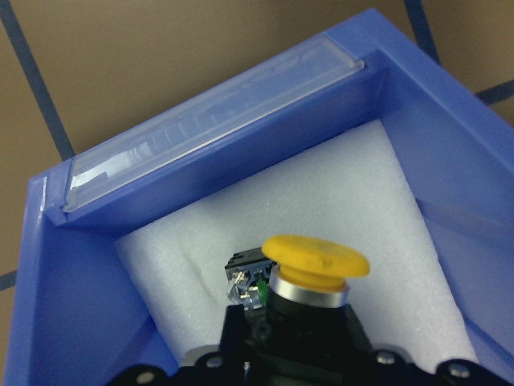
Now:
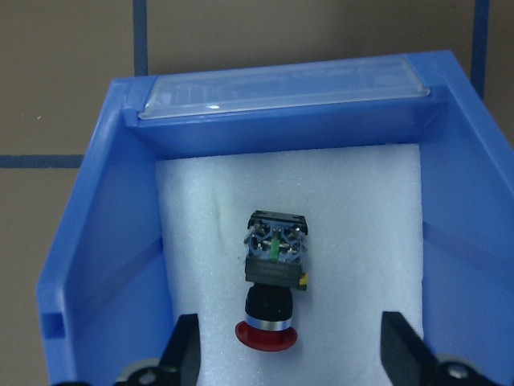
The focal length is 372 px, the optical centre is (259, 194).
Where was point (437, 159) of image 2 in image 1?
[402, 131]
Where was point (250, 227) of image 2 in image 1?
[231, 279]
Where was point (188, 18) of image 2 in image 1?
[92, 79]
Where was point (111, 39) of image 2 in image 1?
[23, 131]
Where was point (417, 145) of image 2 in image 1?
[378, 121]
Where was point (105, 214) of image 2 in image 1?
[59, 337]
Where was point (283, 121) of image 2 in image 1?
[220, 155]
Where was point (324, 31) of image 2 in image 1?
[237, 36]
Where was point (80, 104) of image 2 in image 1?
[20, 208]
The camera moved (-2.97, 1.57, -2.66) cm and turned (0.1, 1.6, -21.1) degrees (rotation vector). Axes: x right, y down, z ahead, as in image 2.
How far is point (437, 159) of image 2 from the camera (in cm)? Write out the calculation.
In image 1: (402, 131)
Lens distortion: small
Corrected for the turn = (402, 131) rotated by (-0.1, -1.6, 21.1) degrees = (403, 186)
Disparity in x = 403 - 437 = -34 px
Pixels from centre = 403 - 259 = 144 px
Depth = (focal length * move right - pixels from centre * move ahead) / disparity = (372 * (-2.97) - 144 * (-2.66)) / (-34) = (-1104.84 - (-383.04)) / (-34) = -721.8 / (-34) = 21.2 cm
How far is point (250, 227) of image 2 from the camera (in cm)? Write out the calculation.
In image 1: (231, 279)
Lens distortion: small
Corrected for the turn = (231, 279) rotated by (-0.1, -1.6, 21.1) degrees = (192, 262)
Disparity in x = 192 - 250 = -58 px
Pixels from centre = 192 - 259 = -67 px
Depth = (focal length * move right - pixels from centre * move ahead) / disparity = (372 * (-2.97) - (-67) * (-2.66)) / (-58) = (-1104.84 - 178.22) / (-58) = -1283.06 / (-58) = 22.1 cm
